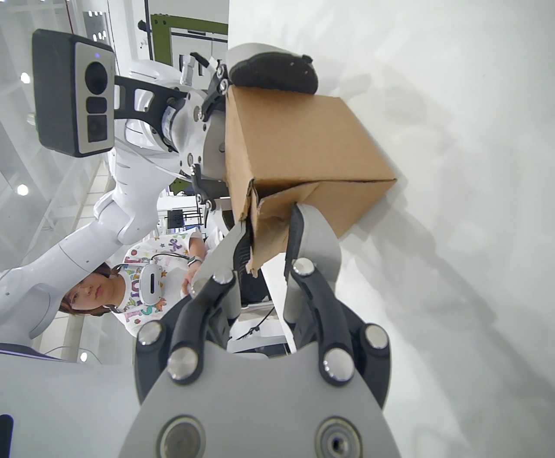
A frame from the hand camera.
Need depth of the point at x=289, y=390 from the camera. I need it in centimetres. 5.0 cm
Find the depth of the carton seen at x=298, y=143. I need it in centimetres. 11.6 cm
depth of the point at x=427, y=206
I need it in centimetres. 11.5 cm
Estimate depth: the point at x=178, y=294. I need it in centimetres. 81.3 cm
